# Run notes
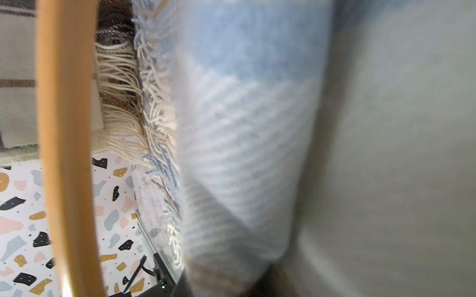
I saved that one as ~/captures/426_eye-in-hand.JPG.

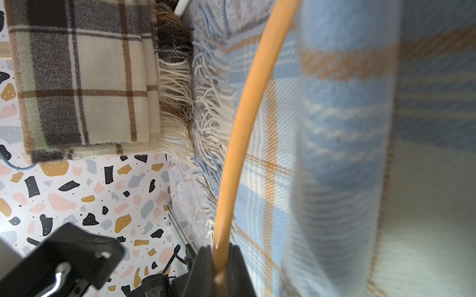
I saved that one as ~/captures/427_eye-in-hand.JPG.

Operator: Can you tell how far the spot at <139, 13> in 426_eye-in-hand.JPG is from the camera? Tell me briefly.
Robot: About 9.9 inches from the camera.
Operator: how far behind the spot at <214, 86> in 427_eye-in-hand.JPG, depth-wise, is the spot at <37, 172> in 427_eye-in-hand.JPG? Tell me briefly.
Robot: Just about 9.5 inches.
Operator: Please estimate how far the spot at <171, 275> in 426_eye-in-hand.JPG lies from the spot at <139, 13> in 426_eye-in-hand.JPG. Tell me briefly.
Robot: I'd say 16.4 inches.
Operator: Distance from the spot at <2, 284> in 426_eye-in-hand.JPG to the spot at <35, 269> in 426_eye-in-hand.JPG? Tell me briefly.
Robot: Approximately 2.5 inches.
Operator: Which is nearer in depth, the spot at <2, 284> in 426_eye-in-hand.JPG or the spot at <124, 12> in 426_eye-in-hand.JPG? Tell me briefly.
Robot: I'd say the spot at <124, 12> in 426_eye-in-hand.JPG.
